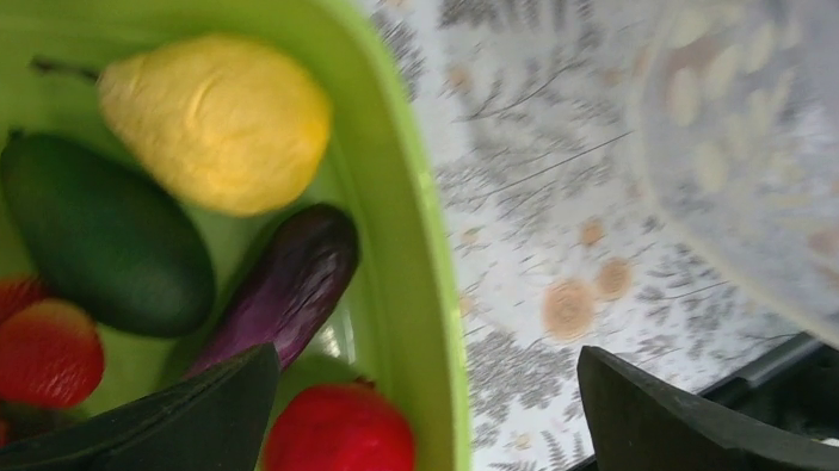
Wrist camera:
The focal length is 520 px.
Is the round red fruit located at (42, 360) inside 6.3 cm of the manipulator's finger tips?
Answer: No
